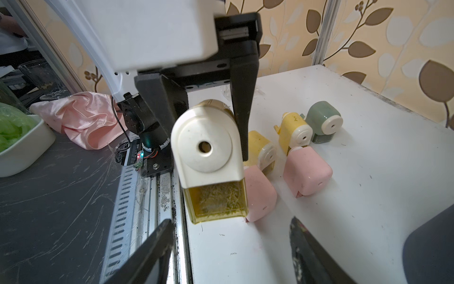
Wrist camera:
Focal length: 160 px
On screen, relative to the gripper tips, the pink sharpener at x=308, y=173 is higher.
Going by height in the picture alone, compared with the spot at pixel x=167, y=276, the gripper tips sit higher.
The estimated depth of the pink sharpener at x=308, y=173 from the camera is 264 millimeters.
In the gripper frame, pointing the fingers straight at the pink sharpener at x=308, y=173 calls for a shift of 126 millimeters to the right and 77 millimeters down.
